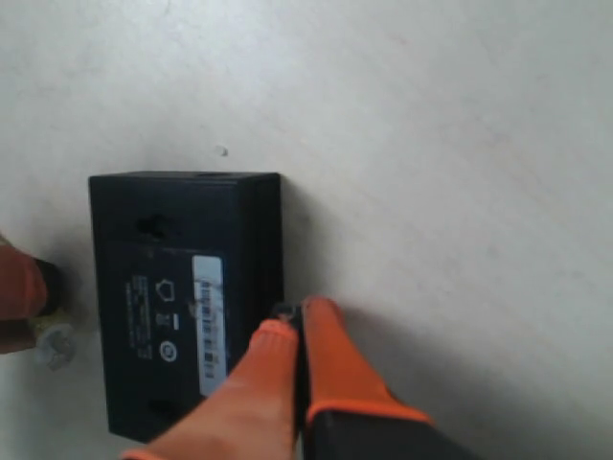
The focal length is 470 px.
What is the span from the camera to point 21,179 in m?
0.185

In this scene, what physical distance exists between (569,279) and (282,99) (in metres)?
0.083

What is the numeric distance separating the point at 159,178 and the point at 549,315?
10.0 centimetres

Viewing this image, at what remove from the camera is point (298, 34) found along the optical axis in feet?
0.412

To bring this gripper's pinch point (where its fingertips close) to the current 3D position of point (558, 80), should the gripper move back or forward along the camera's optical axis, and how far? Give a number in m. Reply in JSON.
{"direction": "back", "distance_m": 0.019}

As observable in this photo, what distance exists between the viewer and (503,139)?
10.8cm

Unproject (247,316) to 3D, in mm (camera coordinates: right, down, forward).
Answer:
(-14, 27, 118)

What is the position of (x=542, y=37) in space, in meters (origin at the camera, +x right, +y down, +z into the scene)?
(0.051, -0.036, 0.102)

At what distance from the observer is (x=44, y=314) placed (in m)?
0.173

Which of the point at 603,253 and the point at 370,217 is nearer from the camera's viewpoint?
the point at 603,253

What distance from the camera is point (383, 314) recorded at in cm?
12.7

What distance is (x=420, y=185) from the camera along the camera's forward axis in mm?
118

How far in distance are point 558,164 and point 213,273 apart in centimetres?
8.4

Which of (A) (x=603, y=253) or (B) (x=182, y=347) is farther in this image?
(B) (x=182, y=347)

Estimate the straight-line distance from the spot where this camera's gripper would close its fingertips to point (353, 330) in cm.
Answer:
1.8

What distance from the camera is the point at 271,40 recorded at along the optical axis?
12.9 centimetres

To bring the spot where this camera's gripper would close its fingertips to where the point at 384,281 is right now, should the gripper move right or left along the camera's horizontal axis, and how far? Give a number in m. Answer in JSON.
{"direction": "right", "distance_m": 0.022}

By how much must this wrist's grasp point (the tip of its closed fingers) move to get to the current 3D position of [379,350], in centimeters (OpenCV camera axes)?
(2.1, 0.7, 0.9)

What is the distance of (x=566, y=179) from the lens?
0.104 m

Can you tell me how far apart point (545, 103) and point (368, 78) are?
0.041 metres

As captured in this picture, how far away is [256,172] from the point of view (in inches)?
5.32

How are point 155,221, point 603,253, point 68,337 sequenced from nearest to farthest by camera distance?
point 603,253 → point 155,221 → point 68,337

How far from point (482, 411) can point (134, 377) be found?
9.4 centimetres

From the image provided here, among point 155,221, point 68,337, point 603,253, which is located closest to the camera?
point 603,253

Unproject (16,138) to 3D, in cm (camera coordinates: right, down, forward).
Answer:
(-11.0, -2.7, 18.2)

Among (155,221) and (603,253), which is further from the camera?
(155,221)

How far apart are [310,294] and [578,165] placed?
7.4 cm
